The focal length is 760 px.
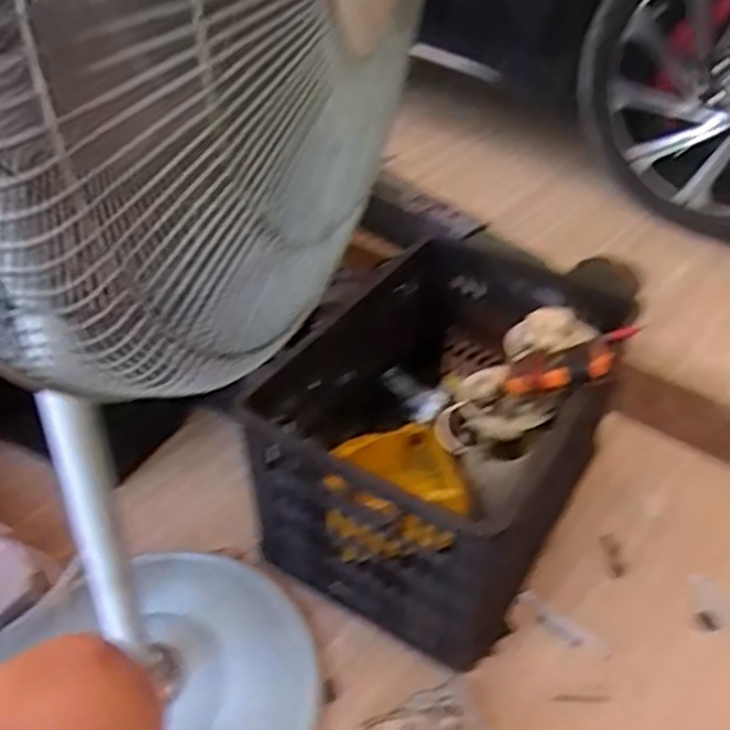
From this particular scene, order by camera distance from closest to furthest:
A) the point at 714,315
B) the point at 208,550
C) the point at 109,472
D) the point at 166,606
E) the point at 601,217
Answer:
the point at 166,606 < the point at 208,550 < the point at 109,472 < the point at 714,315 < the point at 601,217

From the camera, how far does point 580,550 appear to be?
1.02 m

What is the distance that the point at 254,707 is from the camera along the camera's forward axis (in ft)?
2.61

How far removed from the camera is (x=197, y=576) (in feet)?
3.01

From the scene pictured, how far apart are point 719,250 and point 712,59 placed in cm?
38.3

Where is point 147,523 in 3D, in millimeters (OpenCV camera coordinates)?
(-297, 217, 1034)

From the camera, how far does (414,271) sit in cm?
115.0

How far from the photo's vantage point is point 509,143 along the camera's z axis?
1.95m

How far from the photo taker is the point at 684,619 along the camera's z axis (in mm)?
938

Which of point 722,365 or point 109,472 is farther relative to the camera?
point 722,365

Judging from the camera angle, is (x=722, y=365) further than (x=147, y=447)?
Yes

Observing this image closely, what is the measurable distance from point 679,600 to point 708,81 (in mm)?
1062

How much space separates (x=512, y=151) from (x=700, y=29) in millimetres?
549

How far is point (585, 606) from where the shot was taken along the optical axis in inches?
37.97

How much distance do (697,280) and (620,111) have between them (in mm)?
410

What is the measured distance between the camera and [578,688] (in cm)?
86.5

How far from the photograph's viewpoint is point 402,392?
3.826 ft

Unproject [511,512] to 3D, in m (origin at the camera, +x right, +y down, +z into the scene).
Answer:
(0.144, 0.145, 0.746)

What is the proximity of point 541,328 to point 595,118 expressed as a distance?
3.018ft

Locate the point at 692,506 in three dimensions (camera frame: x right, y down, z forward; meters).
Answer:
(0.461, 0.199, 1.068)

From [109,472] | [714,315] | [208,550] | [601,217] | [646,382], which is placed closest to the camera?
[208,550]

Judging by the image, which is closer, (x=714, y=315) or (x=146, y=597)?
(x=146, y=597)

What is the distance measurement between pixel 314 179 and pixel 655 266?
4.431 feet
